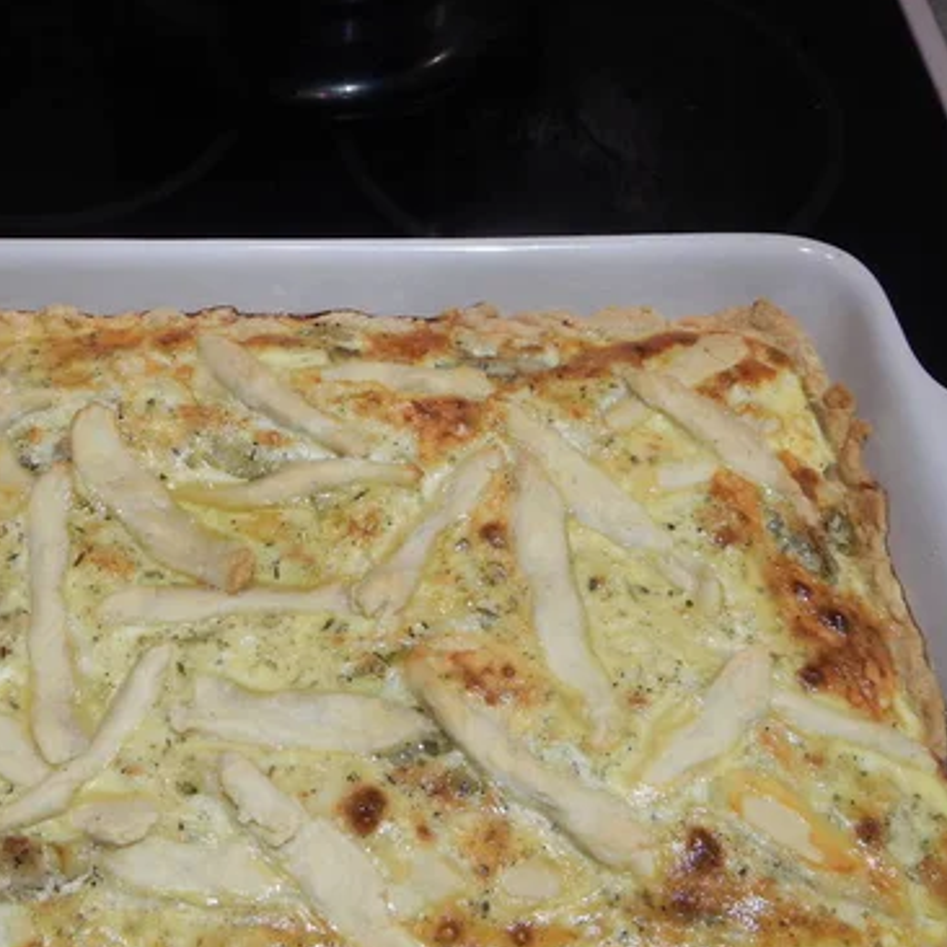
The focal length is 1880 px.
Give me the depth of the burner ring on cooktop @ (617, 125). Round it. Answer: about 26 in
